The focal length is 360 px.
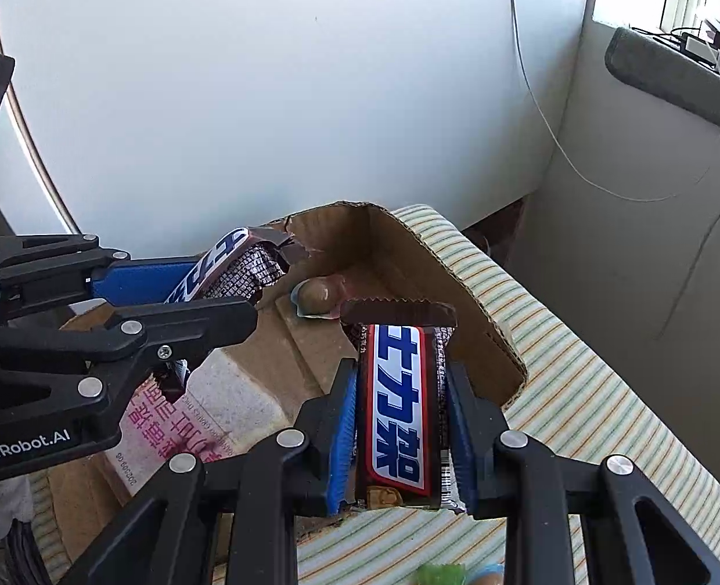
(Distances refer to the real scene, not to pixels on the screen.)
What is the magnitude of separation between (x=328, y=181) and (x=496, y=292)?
170mm

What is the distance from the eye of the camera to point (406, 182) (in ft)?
1.184

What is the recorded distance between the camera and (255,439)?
16.4 centimetres

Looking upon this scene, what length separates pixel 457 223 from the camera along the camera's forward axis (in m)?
0.472

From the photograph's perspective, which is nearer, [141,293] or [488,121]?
[141,293]

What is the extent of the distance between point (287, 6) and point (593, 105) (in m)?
0.442

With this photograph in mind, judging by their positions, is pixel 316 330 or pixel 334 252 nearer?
pixel 316 330

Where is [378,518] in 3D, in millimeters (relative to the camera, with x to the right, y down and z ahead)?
(7, 122, 166)

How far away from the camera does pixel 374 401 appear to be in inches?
3.98

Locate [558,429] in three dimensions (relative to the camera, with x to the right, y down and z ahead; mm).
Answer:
(121, 86, 185)

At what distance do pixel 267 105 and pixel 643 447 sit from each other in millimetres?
351

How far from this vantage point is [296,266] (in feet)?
0.823

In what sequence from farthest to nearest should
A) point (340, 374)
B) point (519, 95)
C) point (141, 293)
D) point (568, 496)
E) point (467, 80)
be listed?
1. point (519, 95)
2. point (467, 80)
3. point (141, 293)
4. point (340, 374)
5. point (568, 496)

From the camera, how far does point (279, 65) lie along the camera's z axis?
207 mm

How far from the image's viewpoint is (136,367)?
0.083 m

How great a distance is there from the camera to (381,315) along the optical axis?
12.4 centimetres

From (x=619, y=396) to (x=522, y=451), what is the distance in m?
0.188
